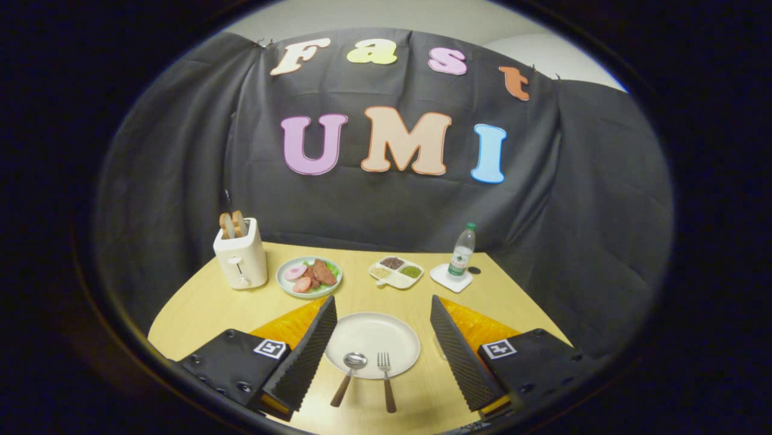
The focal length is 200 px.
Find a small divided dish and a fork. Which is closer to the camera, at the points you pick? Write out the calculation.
Small divided dish: pixel (392, 270), depth ≈ 65.6 cm
Fork: pixel (384, 363), depth ≈ 30.2 cm
Comparison: 30.2 < 65.6
Closer: fork
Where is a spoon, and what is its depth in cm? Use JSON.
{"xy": [354, 360], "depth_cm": 29.7}
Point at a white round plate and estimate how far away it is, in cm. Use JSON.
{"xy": [322, 290], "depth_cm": 50.0}
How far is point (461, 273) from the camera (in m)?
0.63
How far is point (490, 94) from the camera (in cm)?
69.6
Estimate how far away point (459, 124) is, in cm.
75.9
